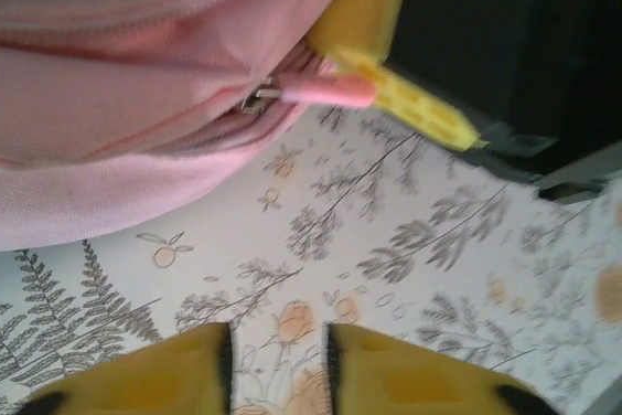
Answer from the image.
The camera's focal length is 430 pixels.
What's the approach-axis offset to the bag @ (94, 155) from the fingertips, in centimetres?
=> 2.0 centimetres.
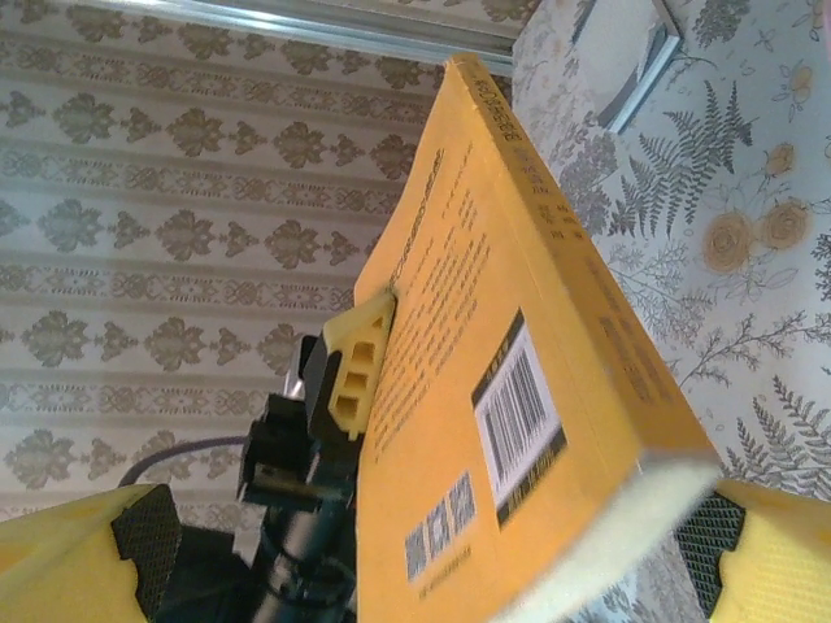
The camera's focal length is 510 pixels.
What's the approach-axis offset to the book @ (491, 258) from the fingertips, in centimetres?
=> 6.4 centimetres.
